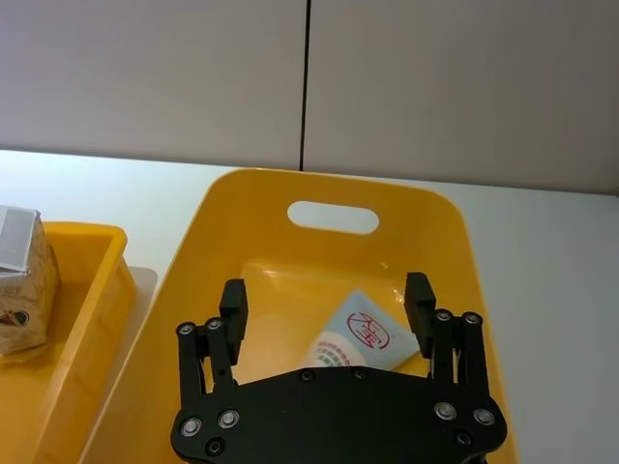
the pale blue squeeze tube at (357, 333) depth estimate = 32.3 cm.
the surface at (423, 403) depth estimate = 10.7 cm.
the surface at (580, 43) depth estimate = 36.7 cm.
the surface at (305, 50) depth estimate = 38.9 cm.
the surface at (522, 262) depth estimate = 44.2 cm.
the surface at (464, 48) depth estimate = 37.4 cm.
